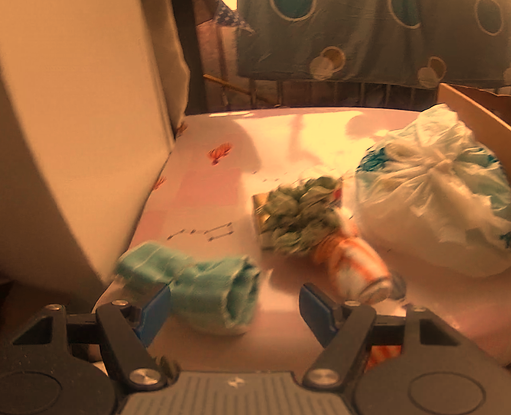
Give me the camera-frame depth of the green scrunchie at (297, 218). Roughly 29.9 centimeters.
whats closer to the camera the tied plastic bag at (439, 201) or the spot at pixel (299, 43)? I'd say the tied plastic bag at (439, 201).
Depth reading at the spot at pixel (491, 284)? Approximately 25.4 centimeters.
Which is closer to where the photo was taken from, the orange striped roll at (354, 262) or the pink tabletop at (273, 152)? The orange striped roll sits closer.
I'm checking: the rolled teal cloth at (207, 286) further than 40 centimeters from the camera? No.
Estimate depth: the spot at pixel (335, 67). The camera is 136.9 centimeters from the spot at pixel (335, 67).
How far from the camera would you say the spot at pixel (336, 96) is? It's roughly 154.1 centimeters from the lens.
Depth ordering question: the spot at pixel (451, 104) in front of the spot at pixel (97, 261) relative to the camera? No.
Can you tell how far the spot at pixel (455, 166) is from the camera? I'd say 28.7 centimeters.
